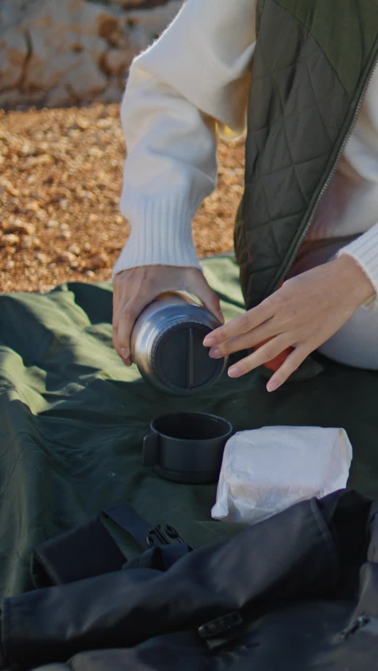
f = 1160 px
**How far is the white paper wrapped package seen at (x=280, y=470) from where the picture was taken?
[A] 1.67 m
[B] 0.77 m
[C] 1.13 m
[D] 2.45 m**
C

**Please estimate the real-world length of the white paper wrapped package seen at (x=280, y=470), taking its longest visible dimension.
[A] 0.14 m
[B] 0.31 m
[C] 0.21 m
[D] 0.46 m**
A

**With the gripper opened to 0.053 m, will the stainless steel thermos seen at (x=175, y=345) fit between the fingers?
[A] No
[B] Yes**
A

**Determine the distance from the white paper wrapped package seen at (x=280, y=470) to the stainless steel thermos seen at (x=175, y=345).
[A] 0.18 m
[B] 0.37 m**
A

**For my lab report, what is the width of the black plastic cup seen at (x=187, y=447)?
[A] 0.09 m
[B] 0.02 m
[C] 0.03 m
[D] 0.06 m**
A

